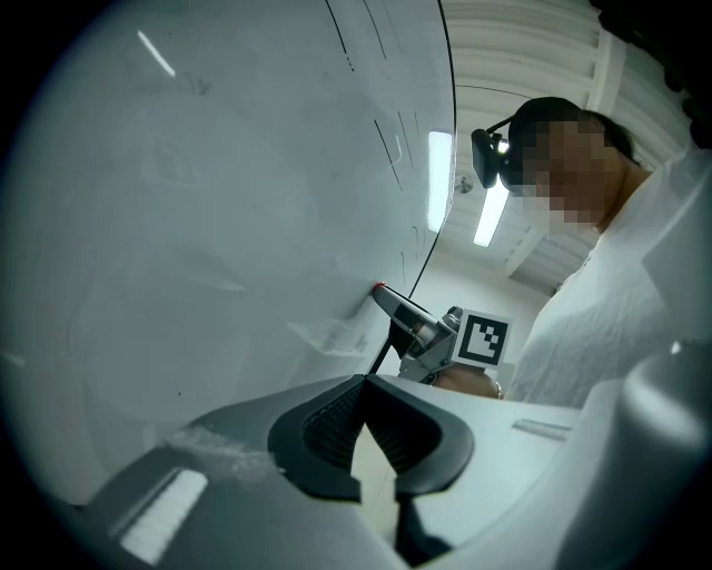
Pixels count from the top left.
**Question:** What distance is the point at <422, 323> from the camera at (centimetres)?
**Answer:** about 21.5 cm

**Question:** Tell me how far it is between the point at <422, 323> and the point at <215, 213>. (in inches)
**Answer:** about 9.3 in

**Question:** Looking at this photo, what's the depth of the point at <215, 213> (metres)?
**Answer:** about 0.073 m

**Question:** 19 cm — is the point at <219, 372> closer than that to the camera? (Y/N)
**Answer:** Y

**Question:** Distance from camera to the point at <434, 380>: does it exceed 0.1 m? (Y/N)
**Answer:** Y

